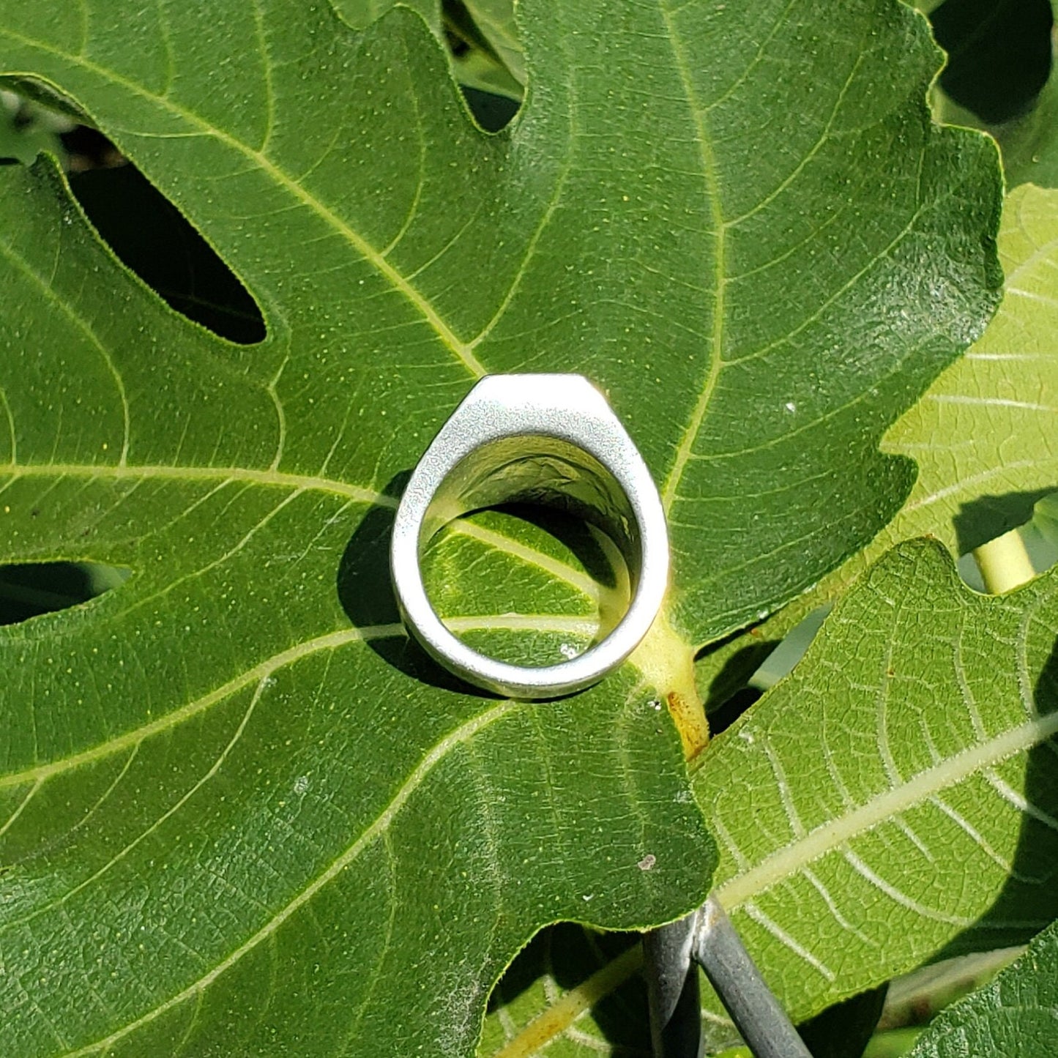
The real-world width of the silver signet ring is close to 0.02 m.
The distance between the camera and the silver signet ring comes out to 0.18 m.
